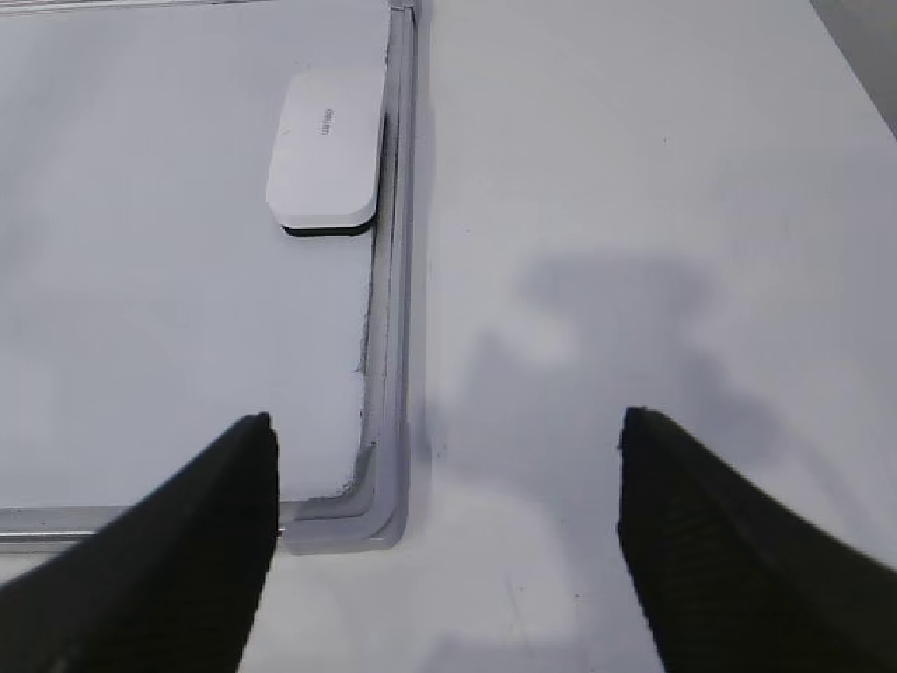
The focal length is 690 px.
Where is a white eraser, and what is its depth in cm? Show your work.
Location: (325, 160)
Edge pixels: (275, 145), (380, 153)
Apparent span = sqrt((380 - 275)^2 + (153 - 145)^2) = 105 px
Actual span ≈ 6.2 cm
Distance = focal length * actual span / apparent span = 690 * 6.2 / 105 = 40.7 cm
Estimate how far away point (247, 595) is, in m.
0.105
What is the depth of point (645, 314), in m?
0.368
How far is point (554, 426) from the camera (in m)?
0.333
